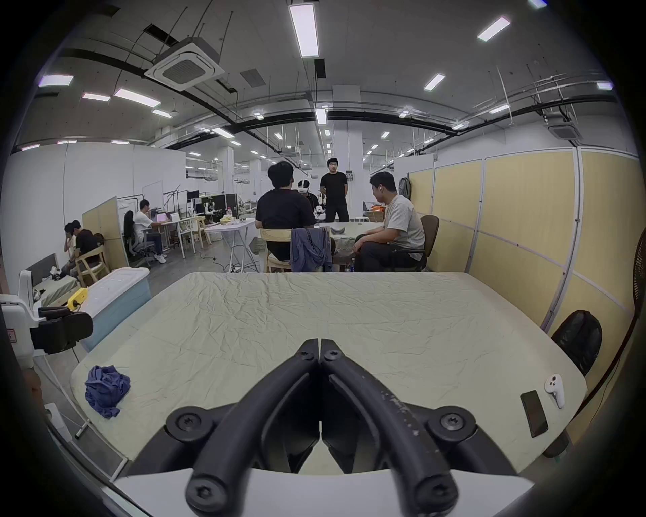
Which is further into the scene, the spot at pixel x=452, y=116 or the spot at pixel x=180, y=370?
The spot at pixel x=452, y=116.
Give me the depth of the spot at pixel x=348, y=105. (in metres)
About 5.16m.
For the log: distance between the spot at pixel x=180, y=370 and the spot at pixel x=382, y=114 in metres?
About 7.11m.
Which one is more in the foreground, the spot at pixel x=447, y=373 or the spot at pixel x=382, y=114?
The spot at pixel x=447, y=373.
